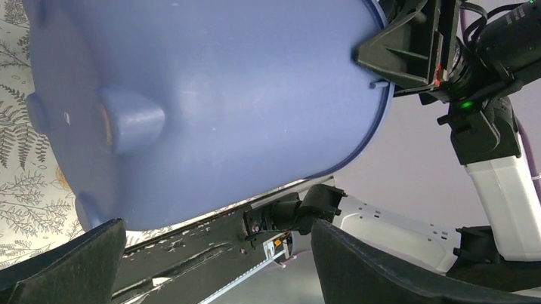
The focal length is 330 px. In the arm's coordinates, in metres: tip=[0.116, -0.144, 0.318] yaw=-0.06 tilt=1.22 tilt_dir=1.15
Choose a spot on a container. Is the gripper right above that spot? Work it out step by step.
Container: at (205, 101)
Spot straight below the gripper: (29, 239)
Offset right in the image ≈ 0.015 m
Offset up in the image ≈ 0.076 m
Image right, in the arm's axes = (cos(yaw), sin(yaw)) = (cos(-0.06), sin(-0.06)) = (0.998, -0.060)
Image up, in the arm's axes = (-sin(yaw), cos(yaw)) = (0.060, 0.998)
Move = offset right × image right + offset up × image up = 0.015 × (0.998, -0.060) + 0.076 × (0.060, 0.998) = (0.020, 0.075) m
Goal = tip + move = (0.116, -0.144) + (0.020, 0.075) = (0.136, -0.069) m
Distance to move = √(0.020² + 0.075²) = 0.078 m
Lined up (within 0.02 m)? 0.078 ≥ 0.02, so no
